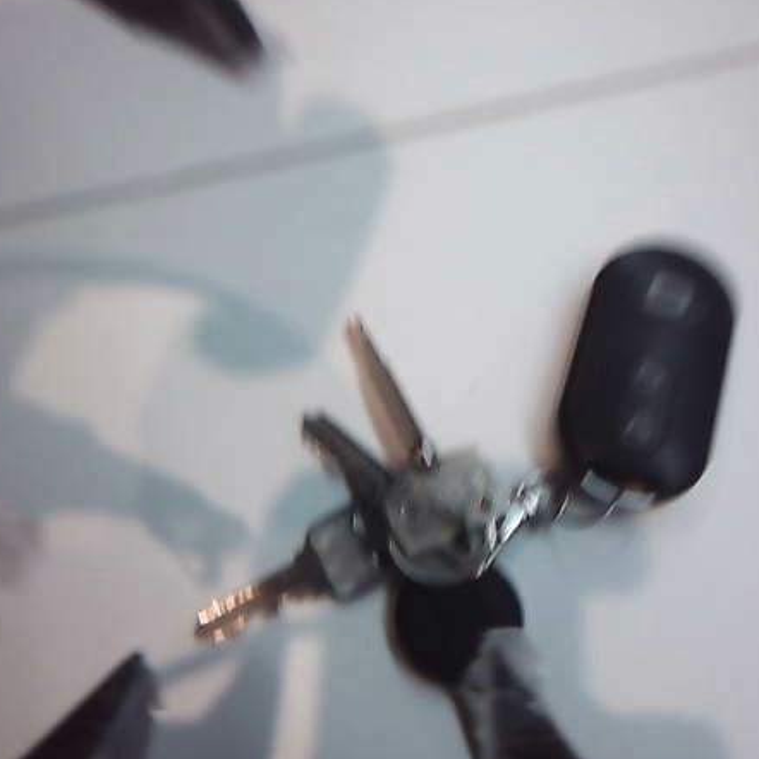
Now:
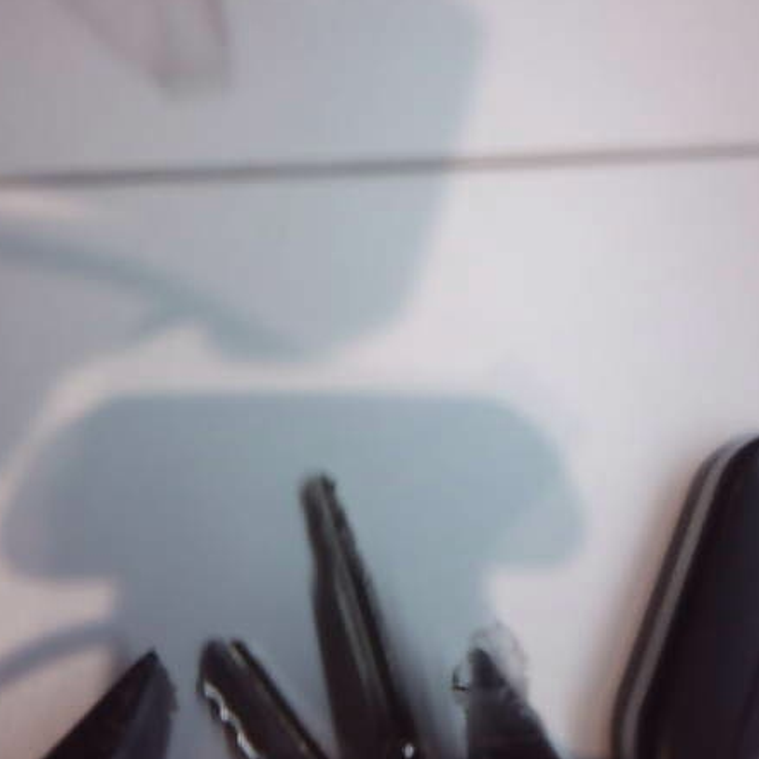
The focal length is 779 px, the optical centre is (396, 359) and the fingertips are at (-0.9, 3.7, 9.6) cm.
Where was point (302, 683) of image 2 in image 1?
[357, 428]
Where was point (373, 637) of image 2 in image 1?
[398, 397]
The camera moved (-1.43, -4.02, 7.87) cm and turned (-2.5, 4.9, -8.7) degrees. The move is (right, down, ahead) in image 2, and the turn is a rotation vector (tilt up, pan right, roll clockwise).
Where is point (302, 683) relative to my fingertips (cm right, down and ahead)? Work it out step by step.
Match in image 1: (357, 428)
Lens distortion: small
Corrected for the turn = (357, 428) rotated by (2.5, -4.9, 8.7) degrees = (283, 383)
Parallax in y = 383 - 683 = -300 px
Pixels from centre = 383 - 359 = 24 px
Depth = (focal length * move down - pixels from centre * move ahead) / parallax = (779 * (-4.02) - 24 * 7.87) / (-300) = (-3131.58 - 188.88) / (-300) = -3320.46 / (-300) = 11.1 cm
Right of the camera = (x - centre x) * depth / focal length = (302 - 396) * 11.1 / 779 = -1.3 cm
Down from the camera = (y - centre y) * depth / focal length = (683 - 359) * 11.1 / 779 = 4.6 cm
From the fingertips = (right, down, depth) - fingertips = (-1.3, 4.6, 11.1) - (-0.9, 3.7, 9.6) = (-0.4, 0.9, 1.5) cm
If I closed now, would that point be between the fingertips? maybe
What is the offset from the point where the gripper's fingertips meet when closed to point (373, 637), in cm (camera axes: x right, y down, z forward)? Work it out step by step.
Match in image 1: (398, 397)
Lens distortion: small
Corrected for the turn = (398, 397) rotated by (2.5, -4.9, 8.7) degrees = (328, 358)
Parallax in y = 358 - 637 = -279 px
Pixels from centre = 358 - 359 = -1 px
Depth = (focal length * move down - pixels from centre * move ahead) / parallax = (779 * (-4.02) - (-1) * 7.87) / (-279) = (-3131.58 - (-7.87)) / (-279) = -3123.71 / (-279) = 11.2 cm
Right of the camera = (x - centre x) * depth / focal length = (373 - 396) * 11.2 / 779 = -0.3 cm
Down from the camera = (y - centre y) * depth / focal length = (637 - 359) * 11.2 / 779 = 4.0 cm
From the fingertips = (right, down, depth) - fingertips = (-0.3, 4.0, 11.2) - (-0.9, 3.7, 9.6) = (0.6, 0.3, 1.6) cm
If I closed now, would that point be between the fingertips? maybe
